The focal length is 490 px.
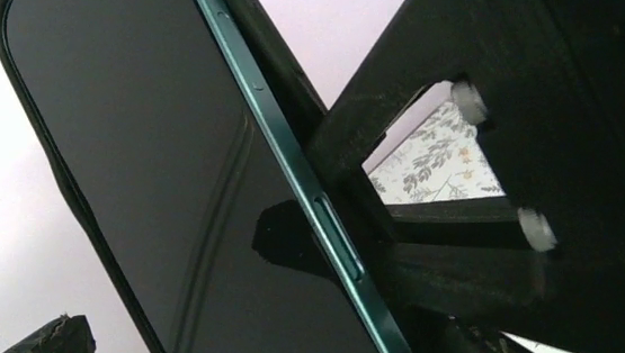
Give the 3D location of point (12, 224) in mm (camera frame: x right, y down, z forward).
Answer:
(-231, 37, 351)

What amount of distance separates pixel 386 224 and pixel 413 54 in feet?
0.137

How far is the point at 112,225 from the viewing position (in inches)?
5.38

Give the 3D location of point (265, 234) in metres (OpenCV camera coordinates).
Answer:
(-0.010, 0.012, 0.104)

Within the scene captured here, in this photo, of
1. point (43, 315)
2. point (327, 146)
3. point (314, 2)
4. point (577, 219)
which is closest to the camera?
point (577, 219)

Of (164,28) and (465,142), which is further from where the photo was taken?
(465,142)

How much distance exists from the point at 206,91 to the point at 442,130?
60.3cm

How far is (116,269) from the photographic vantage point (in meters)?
0.142

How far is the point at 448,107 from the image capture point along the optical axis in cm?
70.3

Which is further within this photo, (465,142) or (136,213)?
(465,142)

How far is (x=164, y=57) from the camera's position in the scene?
0.104 meters

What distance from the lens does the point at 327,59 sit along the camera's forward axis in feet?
1.715

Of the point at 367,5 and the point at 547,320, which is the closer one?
the point at 547,320

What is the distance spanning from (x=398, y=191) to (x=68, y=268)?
0.383 m

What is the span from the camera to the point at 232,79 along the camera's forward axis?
95 mm

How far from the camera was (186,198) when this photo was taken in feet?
0.380

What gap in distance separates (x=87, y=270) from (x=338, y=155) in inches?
15.42

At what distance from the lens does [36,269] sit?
37.8 cm

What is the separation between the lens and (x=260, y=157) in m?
0.097

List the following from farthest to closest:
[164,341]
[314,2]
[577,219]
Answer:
[314,2] → [164,341] → [577,219]

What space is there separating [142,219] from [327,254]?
0.195 feet

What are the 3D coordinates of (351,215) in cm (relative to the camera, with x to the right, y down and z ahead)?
(0.8, 0.8, 10.1)
